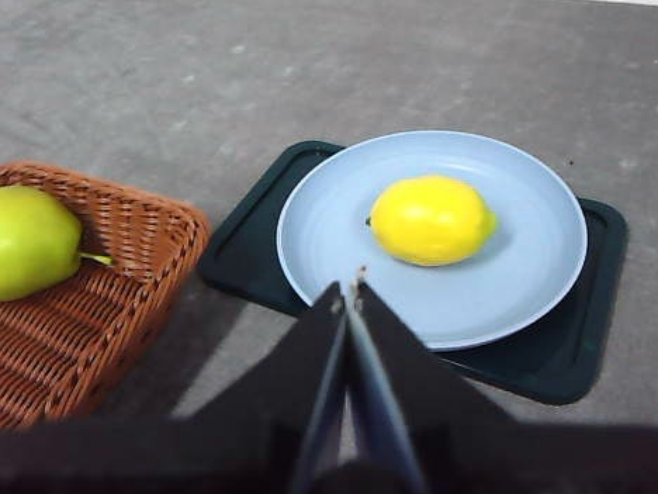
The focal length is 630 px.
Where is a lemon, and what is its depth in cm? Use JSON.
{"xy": [429, 220], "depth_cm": 38.5}
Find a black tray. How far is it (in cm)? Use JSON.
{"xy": [549, 363], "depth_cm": 36.0}
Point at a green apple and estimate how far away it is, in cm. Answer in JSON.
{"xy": [4, 241], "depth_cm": 38.4}
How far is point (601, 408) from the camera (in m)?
0.344
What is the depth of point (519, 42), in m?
0.656
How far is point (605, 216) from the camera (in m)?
0.443
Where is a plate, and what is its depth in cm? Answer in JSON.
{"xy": [470, 303], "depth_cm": 39.3}
